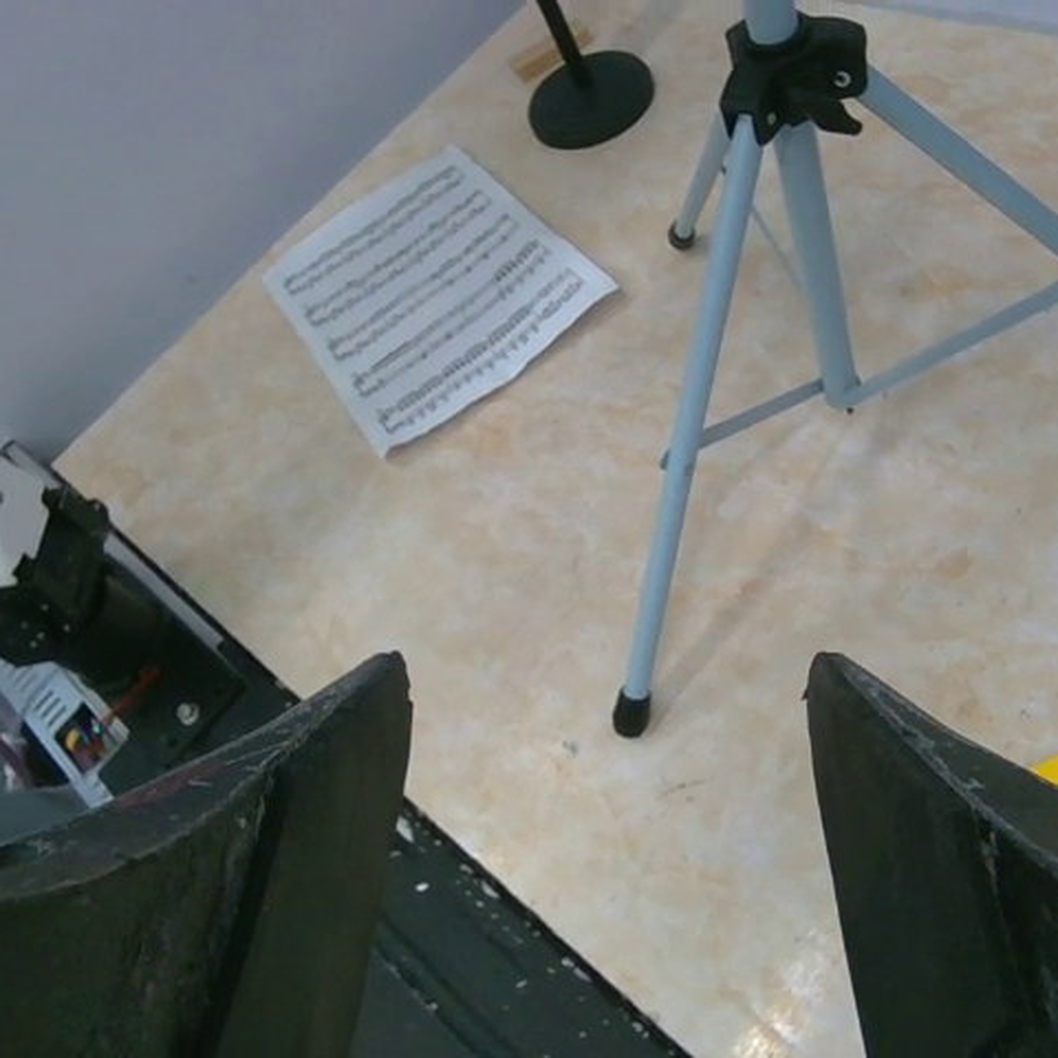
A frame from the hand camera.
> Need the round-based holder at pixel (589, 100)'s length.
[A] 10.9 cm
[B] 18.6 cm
A
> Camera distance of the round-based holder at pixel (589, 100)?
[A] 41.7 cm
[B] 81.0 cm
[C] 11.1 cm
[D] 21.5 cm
B
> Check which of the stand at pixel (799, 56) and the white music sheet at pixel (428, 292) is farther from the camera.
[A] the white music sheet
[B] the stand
A
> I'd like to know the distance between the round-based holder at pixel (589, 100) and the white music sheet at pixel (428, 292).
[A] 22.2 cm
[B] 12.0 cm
A
